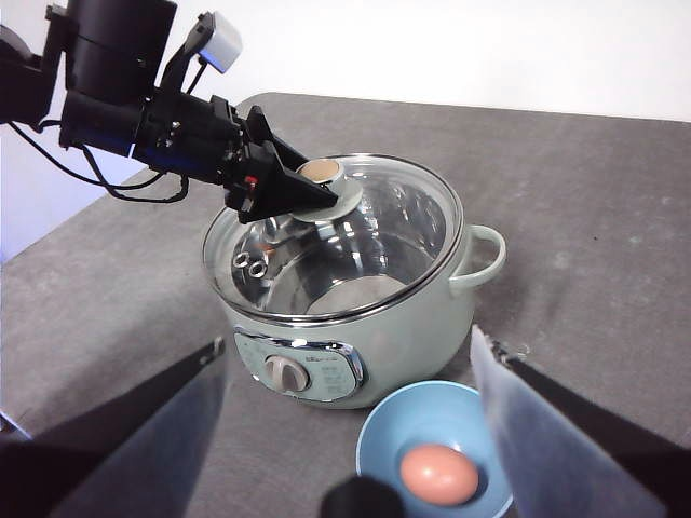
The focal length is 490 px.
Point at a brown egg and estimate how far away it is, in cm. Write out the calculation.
Location: (437, 473)
Edge pixels: (401, 465), (477, 484)
Apparent size = √((477 - 401)² + (484 - 465)²) = 78 px
Actual size ≈ 5.7 cm
Depth = focal length · actual size / apparent size = 490 · 5.7 / 78 = 35.8 cm
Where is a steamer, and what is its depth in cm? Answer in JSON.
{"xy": [432, 313], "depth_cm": 38.9}
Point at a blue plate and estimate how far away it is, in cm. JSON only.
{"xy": [378, 442], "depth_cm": 38.7}
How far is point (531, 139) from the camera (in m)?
0.73
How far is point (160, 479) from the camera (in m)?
0.09
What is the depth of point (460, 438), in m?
0.40
